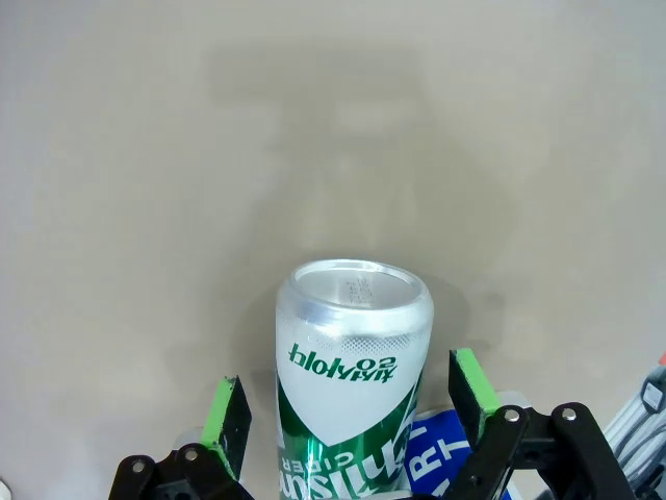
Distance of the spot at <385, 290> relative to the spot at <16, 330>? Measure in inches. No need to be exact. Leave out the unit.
7
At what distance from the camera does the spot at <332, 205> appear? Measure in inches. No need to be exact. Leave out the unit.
6
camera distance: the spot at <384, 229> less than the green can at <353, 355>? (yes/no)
no
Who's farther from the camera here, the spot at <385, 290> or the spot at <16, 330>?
spot at <16, 330>
